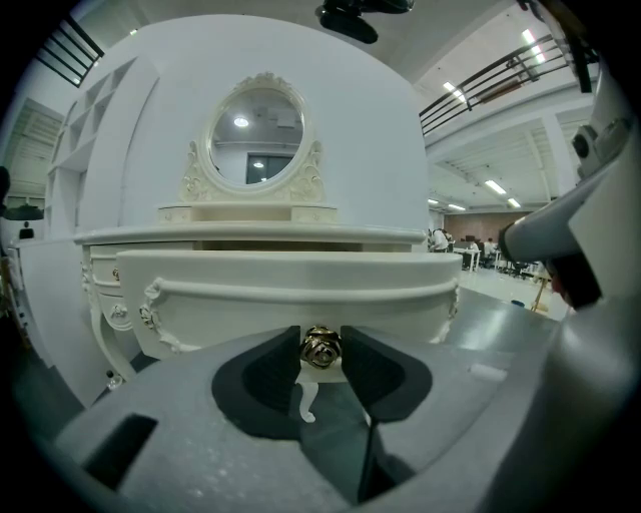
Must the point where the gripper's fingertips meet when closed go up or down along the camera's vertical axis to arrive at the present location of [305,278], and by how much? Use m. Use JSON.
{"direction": "up", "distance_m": 0.034}

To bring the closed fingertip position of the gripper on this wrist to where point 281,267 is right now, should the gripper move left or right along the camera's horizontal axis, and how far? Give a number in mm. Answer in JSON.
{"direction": "left", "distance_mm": 39}

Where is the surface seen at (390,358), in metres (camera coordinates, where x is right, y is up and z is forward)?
(0.036, -0.053, 0.065)

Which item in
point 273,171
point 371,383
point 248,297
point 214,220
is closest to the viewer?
point 371,383

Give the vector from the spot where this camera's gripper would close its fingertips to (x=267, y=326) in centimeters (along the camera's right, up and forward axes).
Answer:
(-5.3, -0.9, 1.0)

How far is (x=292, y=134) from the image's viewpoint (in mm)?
632

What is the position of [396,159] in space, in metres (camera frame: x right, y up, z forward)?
(0.450, 0.561, 0.754)

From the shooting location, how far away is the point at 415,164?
2.591 feet

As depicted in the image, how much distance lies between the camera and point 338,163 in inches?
26.91

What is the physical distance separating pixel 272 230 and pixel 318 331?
187 millimetres

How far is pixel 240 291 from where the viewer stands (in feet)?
0.385

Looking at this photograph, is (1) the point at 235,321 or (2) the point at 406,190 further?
(2) the point at 406,190

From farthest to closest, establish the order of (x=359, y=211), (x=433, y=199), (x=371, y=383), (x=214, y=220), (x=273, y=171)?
(x=433, y=199) > (x=359, y=211) > (x=273, y=171) > (x=214, y=220) > (x=371, y=383)

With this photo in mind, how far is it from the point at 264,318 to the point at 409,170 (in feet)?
3.472

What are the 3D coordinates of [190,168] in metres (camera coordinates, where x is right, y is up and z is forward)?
(-0.589, 0.392, 0.510)

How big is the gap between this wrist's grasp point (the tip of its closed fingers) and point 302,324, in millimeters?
25

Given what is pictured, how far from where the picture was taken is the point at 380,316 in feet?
0.408

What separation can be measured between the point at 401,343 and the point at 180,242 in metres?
0.356

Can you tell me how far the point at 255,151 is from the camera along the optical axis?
0.614 meters

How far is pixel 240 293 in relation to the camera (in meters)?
0.117

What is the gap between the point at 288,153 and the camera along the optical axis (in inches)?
25.30

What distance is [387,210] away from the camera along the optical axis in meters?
0.774

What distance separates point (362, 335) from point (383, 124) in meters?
1.099

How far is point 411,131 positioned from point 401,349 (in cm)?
125.2

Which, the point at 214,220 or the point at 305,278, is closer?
the point at 305,278

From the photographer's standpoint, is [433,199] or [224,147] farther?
[433,199]

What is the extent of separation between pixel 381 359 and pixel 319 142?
2.646 ft
